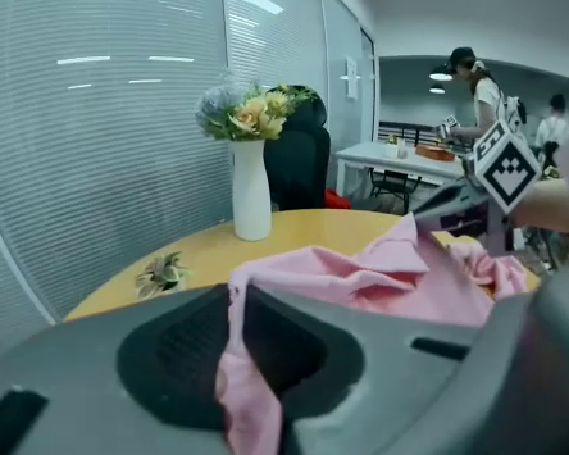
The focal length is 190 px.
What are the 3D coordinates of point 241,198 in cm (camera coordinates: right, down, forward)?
(-9.3, -6.4, 41.4)

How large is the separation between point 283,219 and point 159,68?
72.8 cm

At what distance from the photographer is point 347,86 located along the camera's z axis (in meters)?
1.77

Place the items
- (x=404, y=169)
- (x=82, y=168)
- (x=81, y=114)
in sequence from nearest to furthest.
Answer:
(x=81, y=114) → (x=82, y=168) → (x=404, y=169)

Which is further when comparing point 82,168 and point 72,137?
point 82,168

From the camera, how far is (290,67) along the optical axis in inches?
39.73

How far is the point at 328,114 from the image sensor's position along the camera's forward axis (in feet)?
5.17

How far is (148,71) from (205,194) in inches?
23.58

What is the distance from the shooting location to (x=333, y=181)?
6.128 ft

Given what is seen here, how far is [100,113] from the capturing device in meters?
0.38

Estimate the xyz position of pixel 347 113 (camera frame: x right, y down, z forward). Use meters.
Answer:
(0.753, -1.213, 1.915)

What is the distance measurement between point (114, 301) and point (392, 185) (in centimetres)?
232.9

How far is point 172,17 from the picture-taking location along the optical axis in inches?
15.42

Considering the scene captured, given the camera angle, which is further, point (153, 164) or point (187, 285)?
point (153, 164)

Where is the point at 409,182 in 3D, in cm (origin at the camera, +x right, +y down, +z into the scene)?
(137.4, -43.1, 197.8)

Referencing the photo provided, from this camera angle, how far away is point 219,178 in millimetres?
902

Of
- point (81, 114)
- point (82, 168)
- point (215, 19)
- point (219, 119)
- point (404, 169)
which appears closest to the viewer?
point (219, 119)

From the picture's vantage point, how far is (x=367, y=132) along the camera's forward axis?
270.4cm

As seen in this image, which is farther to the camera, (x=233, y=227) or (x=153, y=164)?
(x=153, y=164)

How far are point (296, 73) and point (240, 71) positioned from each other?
52.5 cm

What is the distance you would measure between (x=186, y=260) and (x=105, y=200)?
478 millimetres

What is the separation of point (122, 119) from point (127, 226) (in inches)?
16.45

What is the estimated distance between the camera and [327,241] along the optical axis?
47.1 centimetres
